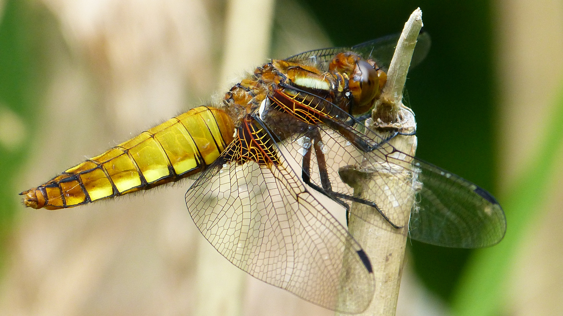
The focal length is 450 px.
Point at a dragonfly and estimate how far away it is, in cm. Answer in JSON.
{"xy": [283, 174], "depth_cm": 4.6}
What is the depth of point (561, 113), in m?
0.037
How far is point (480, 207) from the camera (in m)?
0.042
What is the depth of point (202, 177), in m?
0.050
